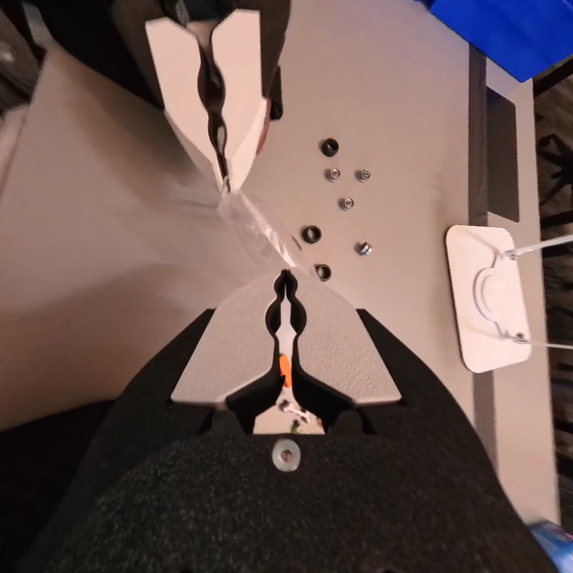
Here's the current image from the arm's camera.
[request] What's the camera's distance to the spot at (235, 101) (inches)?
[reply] 5.5 inches.
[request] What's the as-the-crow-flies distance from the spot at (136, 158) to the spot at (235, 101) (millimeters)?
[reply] 151 millimeters.
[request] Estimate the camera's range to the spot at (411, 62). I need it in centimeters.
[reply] 39.0 centimeters.
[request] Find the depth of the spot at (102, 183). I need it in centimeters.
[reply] 22.3 centimeters.
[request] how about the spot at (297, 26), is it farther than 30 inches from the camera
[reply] No.
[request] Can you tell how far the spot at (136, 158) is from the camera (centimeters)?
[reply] 23.5 centimeters.
